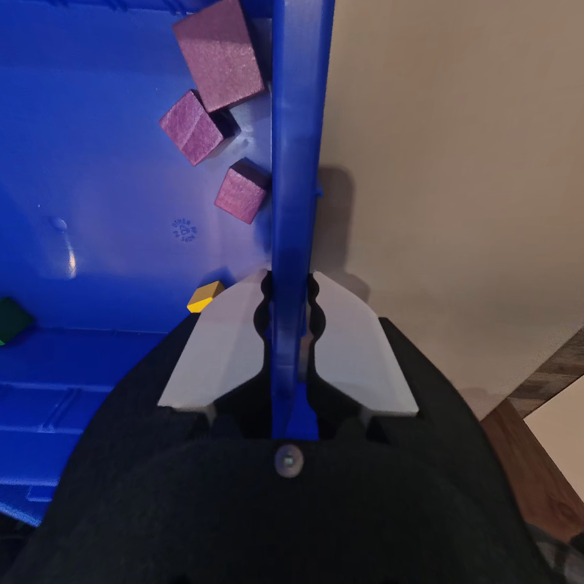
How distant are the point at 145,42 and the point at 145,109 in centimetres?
2.4

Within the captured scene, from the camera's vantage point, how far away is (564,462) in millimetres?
1462

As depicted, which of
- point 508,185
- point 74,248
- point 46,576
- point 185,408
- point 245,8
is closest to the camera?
point 46,576

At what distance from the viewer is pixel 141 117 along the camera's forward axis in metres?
0.120

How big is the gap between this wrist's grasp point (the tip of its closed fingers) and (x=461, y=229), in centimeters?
10.8

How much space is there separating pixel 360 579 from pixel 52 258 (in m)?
0.228

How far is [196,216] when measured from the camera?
148mm

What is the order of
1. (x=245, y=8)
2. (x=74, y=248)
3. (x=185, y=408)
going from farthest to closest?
(x=74, y=248), (x=245, y=8), (x=185, y=408)

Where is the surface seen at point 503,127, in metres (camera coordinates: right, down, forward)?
(0.102, -0.079, 0.118)

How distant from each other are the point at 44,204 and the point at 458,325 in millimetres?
296

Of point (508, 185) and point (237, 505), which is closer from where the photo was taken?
point (237, 505)

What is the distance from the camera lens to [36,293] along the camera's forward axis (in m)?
0.184

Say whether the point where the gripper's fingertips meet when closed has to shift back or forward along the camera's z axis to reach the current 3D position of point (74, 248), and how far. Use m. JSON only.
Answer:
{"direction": "forward", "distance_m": 0.019}

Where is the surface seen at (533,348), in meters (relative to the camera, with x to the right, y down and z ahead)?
(0.205, 0.048, 0.208)

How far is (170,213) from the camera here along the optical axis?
0.483 feet

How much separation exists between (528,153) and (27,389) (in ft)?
1.076

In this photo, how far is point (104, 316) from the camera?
0.638 feet

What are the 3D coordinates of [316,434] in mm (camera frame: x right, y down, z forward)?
(19, 111, 191)

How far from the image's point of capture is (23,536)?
1353 millimetres

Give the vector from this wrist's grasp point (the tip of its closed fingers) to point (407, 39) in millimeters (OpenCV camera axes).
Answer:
(48, -94, -42)

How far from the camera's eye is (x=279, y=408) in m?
0.162

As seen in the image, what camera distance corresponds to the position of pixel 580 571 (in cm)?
29.6

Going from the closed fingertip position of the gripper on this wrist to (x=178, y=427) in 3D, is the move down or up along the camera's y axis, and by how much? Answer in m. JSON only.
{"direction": "down", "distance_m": 0.042}

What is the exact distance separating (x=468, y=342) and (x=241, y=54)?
242 millimetres

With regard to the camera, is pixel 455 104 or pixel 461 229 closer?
pixel 455 104

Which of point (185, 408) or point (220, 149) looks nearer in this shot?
point (185, 408)

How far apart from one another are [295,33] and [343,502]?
0.374ft
